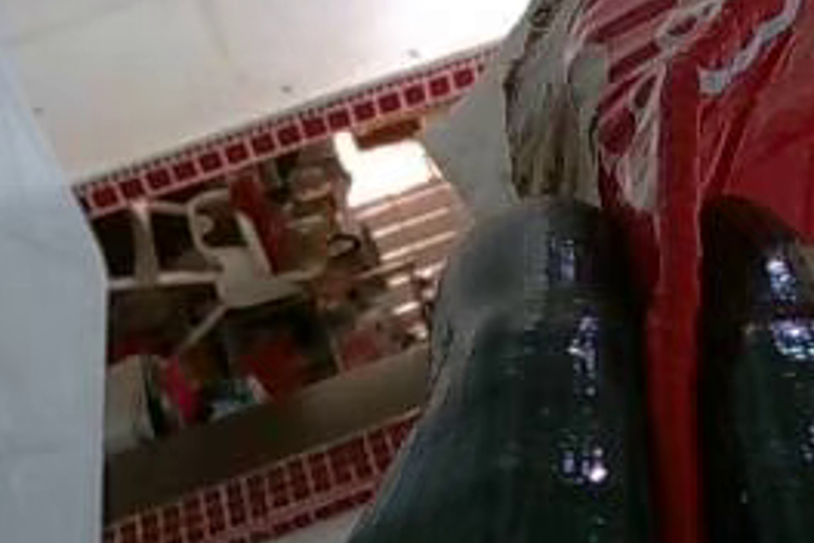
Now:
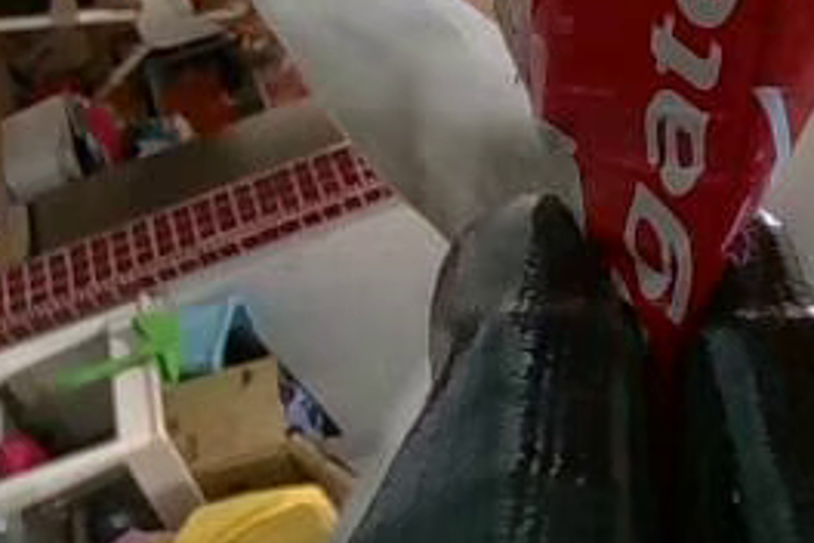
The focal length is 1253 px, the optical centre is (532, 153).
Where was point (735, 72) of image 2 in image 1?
moved
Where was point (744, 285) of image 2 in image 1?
on the gripper
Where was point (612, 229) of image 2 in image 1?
on the gripper
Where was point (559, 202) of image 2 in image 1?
on the gripper
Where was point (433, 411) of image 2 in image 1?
on the gripper
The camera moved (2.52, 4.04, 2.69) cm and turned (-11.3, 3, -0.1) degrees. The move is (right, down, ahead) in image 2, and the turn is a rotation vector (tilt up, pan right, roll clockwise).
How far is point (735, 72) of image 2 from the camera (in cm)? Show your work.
In image 1: it moved, so can't triangulate
Estimated depth ≈ 7.3 cm
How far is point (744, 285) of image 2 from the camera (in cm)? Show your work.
In image 1: it moves with the camera, so can't triangulate
Estimated depth ≈ 7.1 cm
